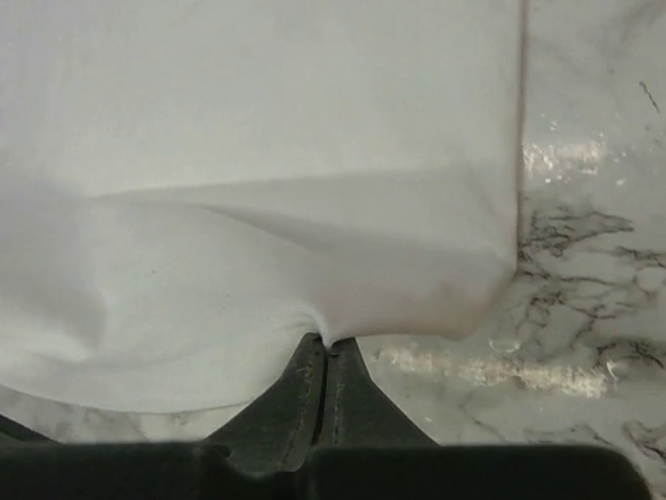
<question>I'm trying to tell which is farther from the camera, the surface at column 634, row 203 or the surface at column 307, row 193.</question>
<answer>The surface at column 307, row 193</answer>
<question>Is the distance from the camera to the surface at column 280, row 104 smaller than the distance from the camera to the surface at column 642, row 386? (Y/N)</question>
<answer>N</answer>
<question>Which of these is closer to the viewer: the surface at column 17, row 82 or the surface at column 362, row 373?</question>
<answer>The surface at column 362, row 373</answer>
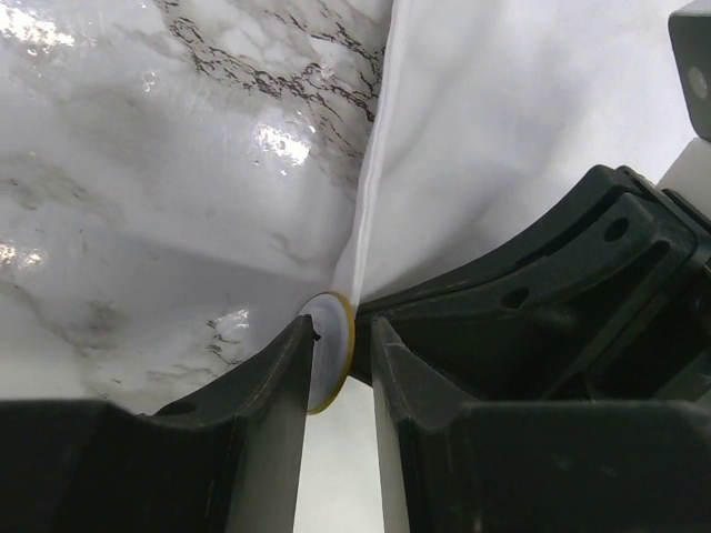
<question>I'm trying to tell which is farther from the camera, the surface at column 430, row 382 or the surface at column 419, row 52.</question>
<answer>The surface at column 419, row 52</answer>
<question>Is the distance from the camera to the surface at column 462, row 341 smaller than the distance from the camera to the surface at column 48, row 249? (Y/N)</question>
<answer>N</answer>
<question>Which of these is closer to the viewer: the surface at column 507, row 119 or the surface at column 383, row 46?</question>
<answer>The surface at column 383, row 46</answer>
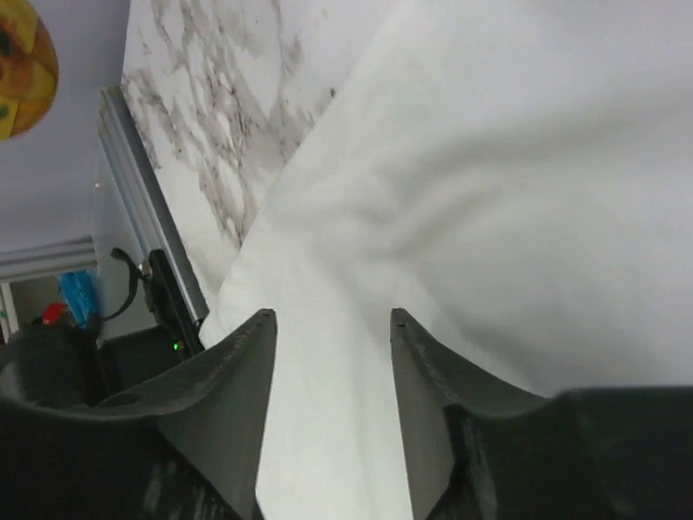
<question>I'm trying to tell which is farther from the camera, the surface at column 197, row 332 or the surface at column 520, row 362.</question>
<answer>The surface at column 197, row 332</answer>
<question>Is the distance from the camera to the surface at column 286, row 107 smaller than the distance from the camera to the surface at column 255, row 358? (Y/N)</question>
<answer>N</answer>
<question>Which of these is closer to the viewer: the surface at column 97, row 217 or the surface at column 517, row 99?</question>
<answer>The surface at column 517, row 99</answer>
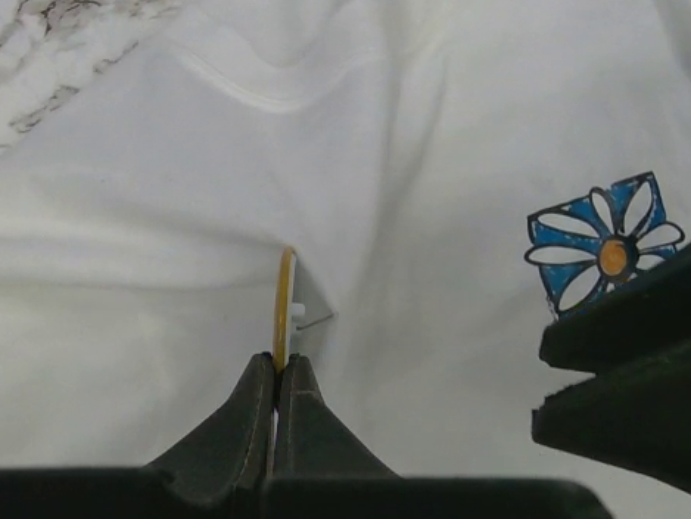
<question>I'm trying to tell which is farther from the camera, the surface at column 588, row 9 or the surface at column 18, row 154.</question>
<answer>The surface at column 588, row 9</answer>
